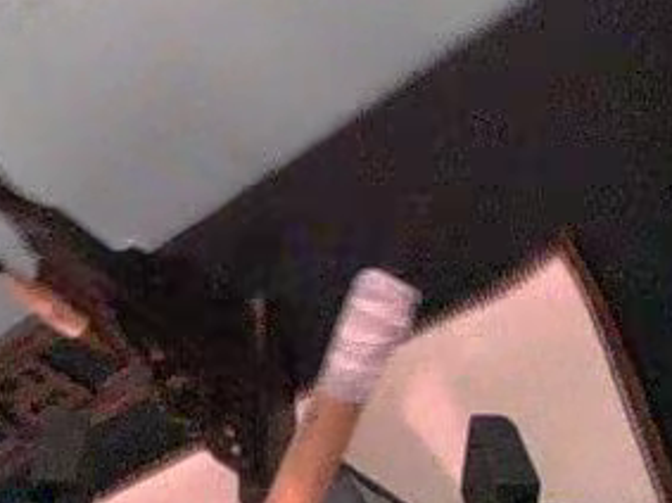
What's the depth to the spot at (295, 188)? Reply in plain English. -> From the viewpoint of this photo, the spot at (295, 188) is 480 mm away.
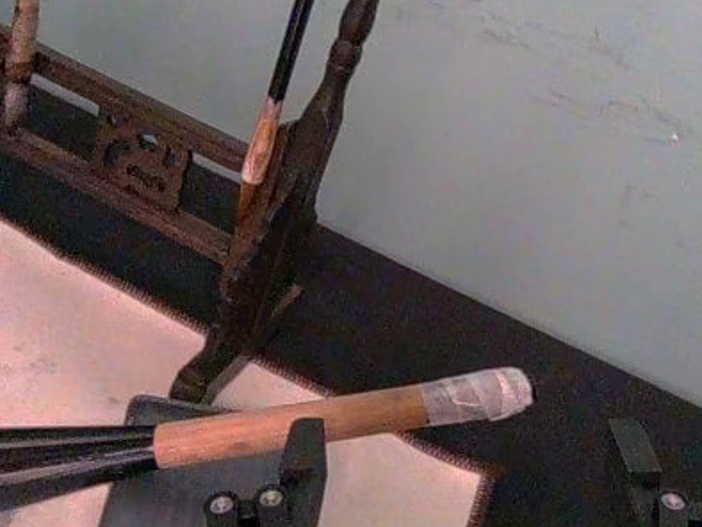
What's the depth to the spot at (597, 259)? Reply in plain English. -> From the viewpoint of this photo, the spot at (597, 259) is 436 mm away.
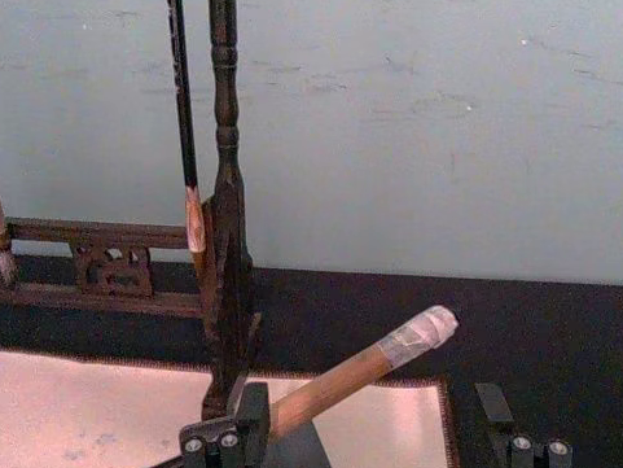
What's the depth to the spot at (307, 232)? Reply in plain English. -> From the viewpoint of this photo, the spot at (307, 232) is 473 mm away.
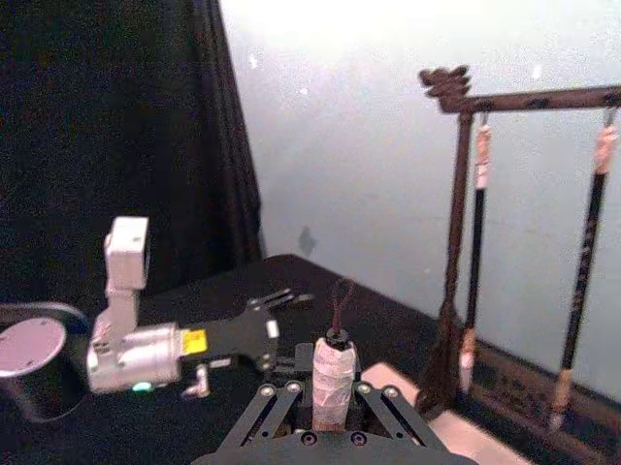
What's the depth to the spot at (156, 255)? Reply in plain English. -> From the viewpoint of this photo, the spot at (156, 255) is 905 mm away.
